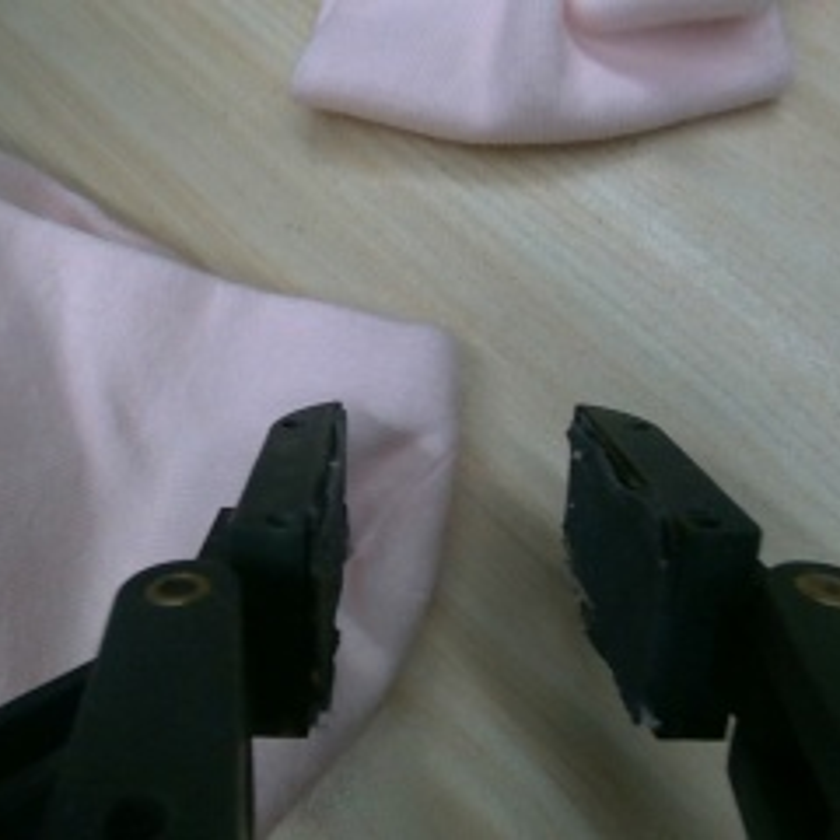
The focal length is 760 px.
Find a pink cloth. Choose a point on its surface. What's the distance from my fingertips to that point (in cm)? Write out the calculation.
Where the fingertips would meet: pixel (450, 463), depth ≈ 11.2 cm
Pink cloth: pixel (477, 71), depth ≈ 12.3 cm
Ahead = object depth − fingertip depth = 12.3 − 11.2 = 1.1 cm
Right of the fingertips ≈ 0.5 cm
Down from the fingertips ≈ -6.3 cm
Total distance = √(ahead² + right² + down²) = √(1.1² + 0.5² + (-6.3)²) = 6.4 cm
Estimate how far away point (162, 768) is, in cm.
5.0
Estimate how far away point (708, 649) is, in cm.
7.2
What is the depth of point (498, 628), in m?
0.116
